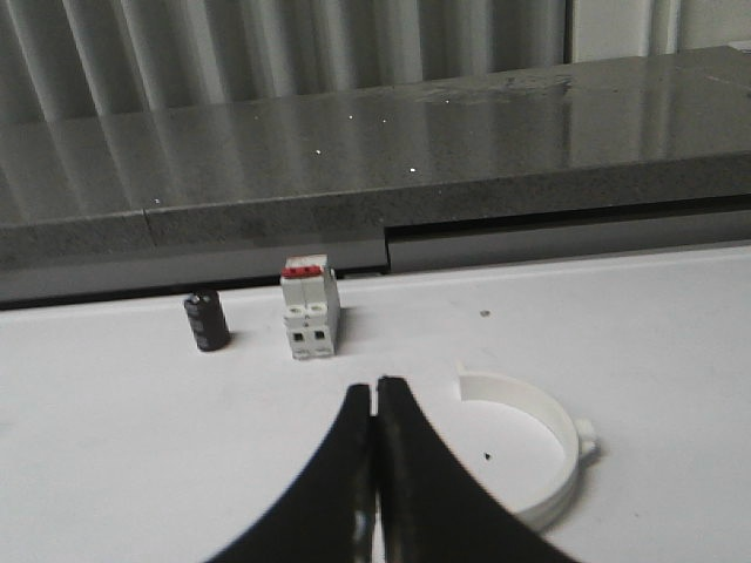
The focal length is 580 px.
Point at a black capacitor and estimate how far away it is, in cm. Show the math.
Location: (204, 311)
Edges: (197, 291), (217, 348)
Size in pixels = √((217 - 197)² + (348 - 291)²) = 60 px
Physical size ≈ 5.3 cm
Depth = focal length · physical size / size in pixels = 580 · 5.3 / 60 = 51.2 cm
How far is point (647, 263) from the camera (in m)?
0.553
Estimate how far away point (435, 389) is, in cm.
42.5
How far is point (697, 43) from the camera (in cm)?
104.8
